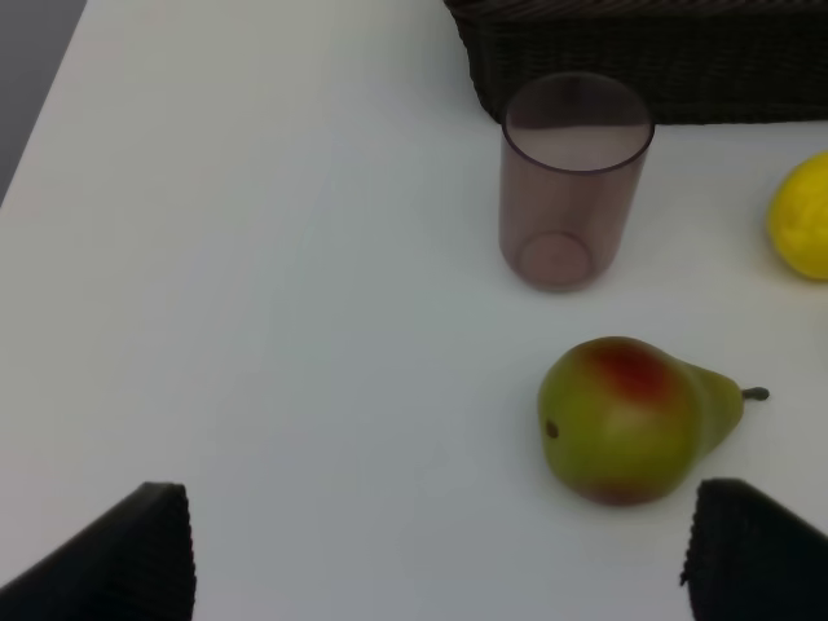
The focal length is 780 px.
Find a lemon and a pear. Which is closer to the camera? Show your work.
Lemon: pixel (797, 219), depth ≈ 34.9 cm
Pear: pixel (630, 414), depth ≈ 27.6 cm
Compare the depths: 27.6 < 34.9
Closer to the camera: pear
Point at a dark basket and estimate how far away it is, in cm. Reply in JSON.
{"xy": [708, 61], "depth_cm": 38.3}
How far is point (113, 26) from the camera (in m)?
0.488
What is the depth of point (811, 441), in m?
0.328
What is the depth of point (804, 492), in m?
0.316
